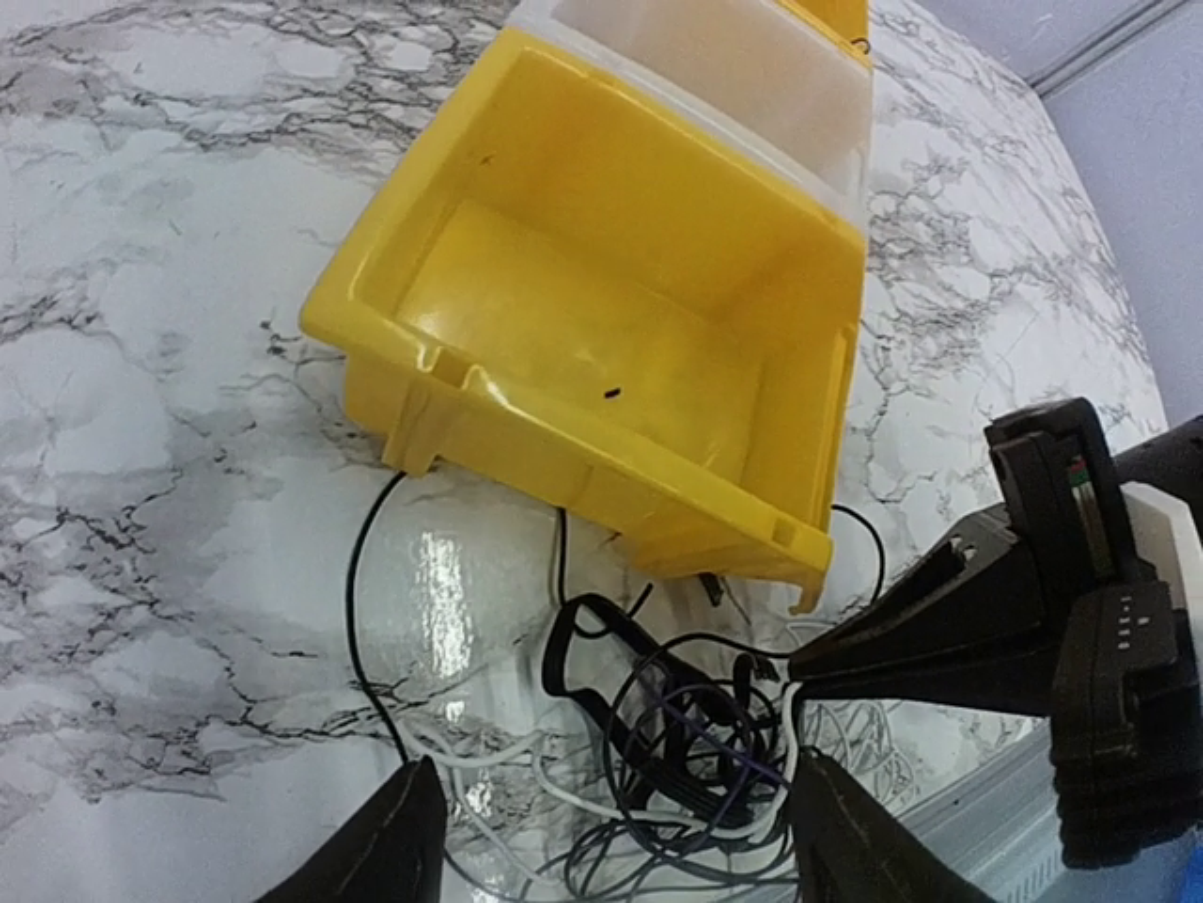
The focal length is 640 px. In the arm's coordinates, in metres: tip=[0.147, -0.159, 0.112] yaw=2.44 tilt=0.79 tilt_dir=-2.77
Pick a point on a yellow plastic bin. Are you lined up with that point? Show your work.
Yellow plastic bin: at (591, 301)
Going straight down, the gripper lands at: (475, 710)
Offset right in the image ~ 0.041 m
Offset up in the image ~ 0.147 m
Image right, in the arm's axes = (cos(yaw), sin(yaw)) = (cos(2.44), sin(2.44)) = (-0.764, 0.645)
Image up, in the arm's axes = (-sin(yaw), cos(yaw)) = (-0.645, -0.764)
Move = offset right * image right + offset up * image up = 0.041 * (-0.764, 0.645) + 0.147 * (-0.645, -0.764) = (-0.126, -0.086) m
New position = tip + move = (0.147, -0.159) + (-0.126, -0.086) = (0.021, -0.245) m
Length of the move = sqrt((-0.126)**2 + (-0.086)**2) = 0.153 m
Lined up (within 0.02 m)? 0.153 >= 0.02, so no
